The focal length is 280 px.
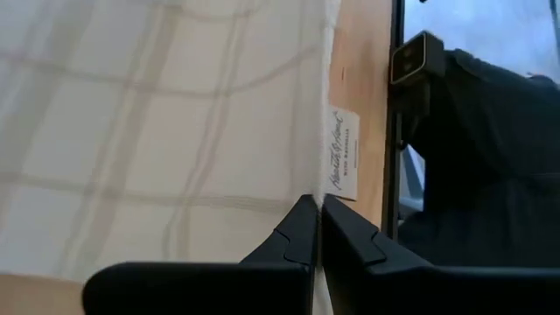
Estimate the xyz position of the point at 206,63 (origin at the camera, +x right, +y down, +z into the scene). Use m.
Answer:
(-0.066, -0.086, 0.249)

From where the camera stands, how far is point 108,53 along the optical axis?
223mm

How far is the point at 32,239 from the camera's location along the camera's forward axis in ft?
0.576

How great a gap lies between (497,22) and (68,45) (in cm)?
244.2

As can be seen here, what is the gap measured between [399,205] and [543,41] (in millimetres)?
2628

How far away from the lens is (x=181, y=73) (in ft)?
0.792

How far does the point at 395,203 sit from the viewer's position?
28.9 centimetres

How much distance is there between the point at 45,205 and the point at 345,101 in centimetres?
26.5

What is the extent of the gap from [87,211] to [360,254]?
7.78 inches

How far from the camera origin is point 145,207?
20.4 cm

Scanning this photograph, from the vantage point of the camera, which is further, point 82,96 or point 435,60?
point 435,60

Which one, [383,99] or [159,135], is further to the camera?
[383,99]

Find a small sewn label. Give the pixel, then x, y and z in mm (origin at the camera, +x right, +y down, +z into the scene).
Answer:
(344,153), at (62, -7, 282)

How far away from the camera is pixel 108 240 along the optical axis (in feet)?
0.623

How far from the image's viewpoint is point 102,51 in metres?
0.222

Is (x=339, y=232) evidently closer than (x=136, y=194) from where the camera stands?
Yes

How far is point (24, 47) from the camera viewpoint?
20.1 cm

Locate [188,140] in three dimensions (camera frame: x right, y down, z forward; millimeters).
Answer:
(-76, -16, 229)
